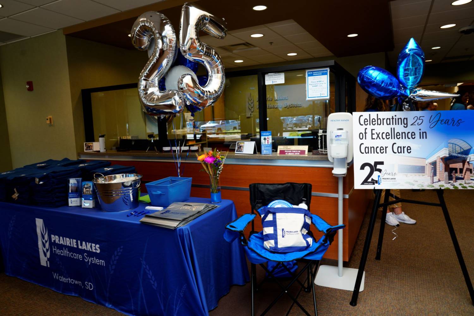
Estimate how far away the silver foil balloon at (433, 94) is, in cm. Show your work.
Endpoints: (409, 95), (459, 95)
Physical size ≈ 34.5 cm
Size in pixels = 459 - 409 = 50 px
Focal length ≈ 320 px
Distance = focal length × physical size / size in pixels = 320 × 34.5 / 50 = 220.8 cm
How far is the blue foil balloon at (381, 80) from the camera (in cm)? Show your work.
Endpoints: (358, 73), (399, 92)
Physical size ≈ 31.9 cm
Size in pixels = √((399 - 358)² + (92 - 73)²) = 45 px
Distance = focal length × physical size / size in pixels = 320 × 31.9 / 45 = 226.8 cm
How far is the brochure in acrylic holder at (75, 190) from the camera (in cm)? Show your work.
Endpoints: (74, 178), (74, 206)
Physical size ≈ 22.6 cm
Size in pixels = 206 - 178 = 28 px
Distance = focal length × physical size / size in pixels = 320 × 22.6 / 28 = 258.3 cm
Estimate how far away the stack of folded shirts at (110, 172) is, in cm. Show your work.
Endpoints: (90, 172), (135, 167)
Physical size ≈ 37.6 cm
Size in pixels = √((135 - 90)² + (172 - 167)²) = 45 px
Distance = focal length × physical size / size in pixels = 320 × 37.6 / 45 = 267.4 cm
